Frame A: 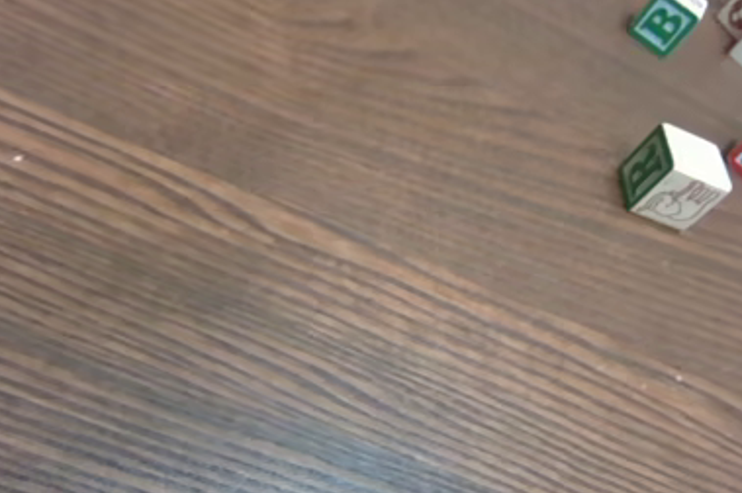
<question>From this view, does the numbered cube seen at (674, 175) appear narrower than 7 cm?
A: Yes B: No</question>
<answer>A: Yes</answer>
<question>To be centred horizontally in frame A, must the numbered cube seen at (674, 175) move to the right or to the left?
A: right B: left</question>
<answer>B: left</answer>
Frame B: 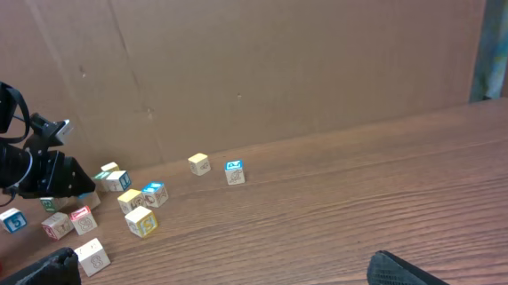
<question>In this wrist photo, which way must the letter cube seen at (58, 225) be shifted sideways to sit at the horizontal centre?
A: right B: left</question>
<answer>A: right</answer>
